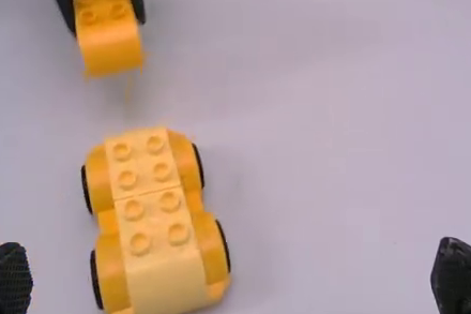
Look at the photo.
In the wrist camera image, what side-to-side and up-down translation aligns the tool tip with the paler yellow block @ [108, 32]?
6.3 centimeters left and 1.3 centimeters up to line up with the paler yellow block @ [108, 32].
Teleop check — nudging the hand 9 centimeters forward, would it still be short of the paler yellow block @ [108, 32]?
yes
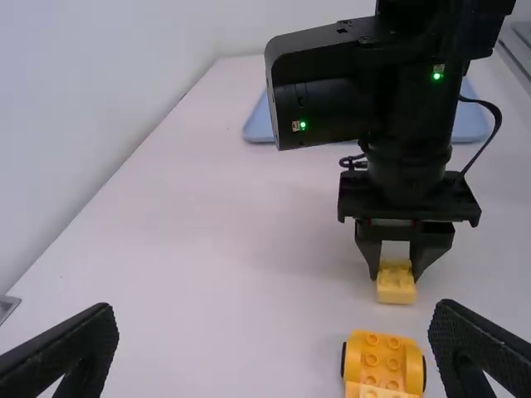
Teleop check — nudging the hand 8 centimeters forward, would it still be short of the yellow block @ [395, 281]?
yes
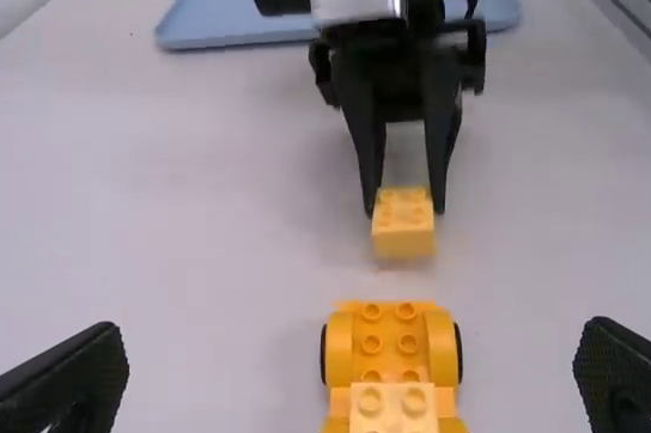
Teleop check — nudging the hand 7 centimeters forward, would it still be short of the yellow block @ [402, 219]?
yes
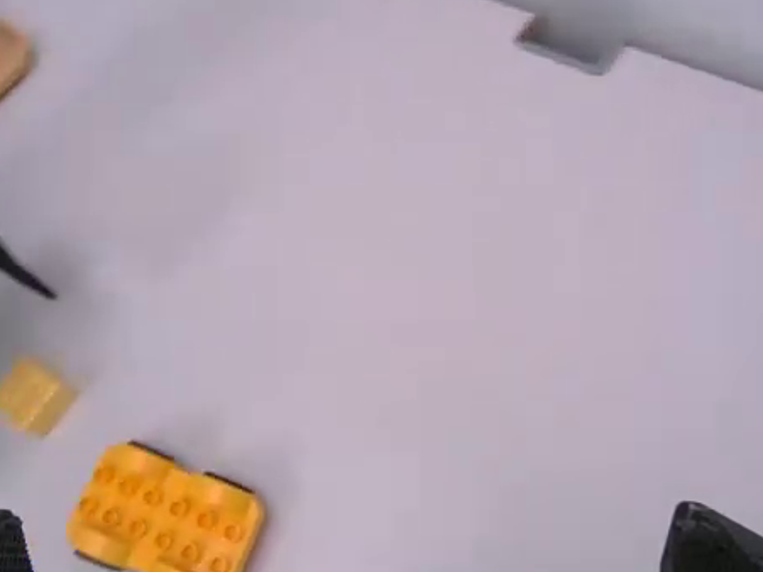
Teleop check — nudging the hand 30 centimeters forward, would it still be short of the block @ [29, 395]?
no
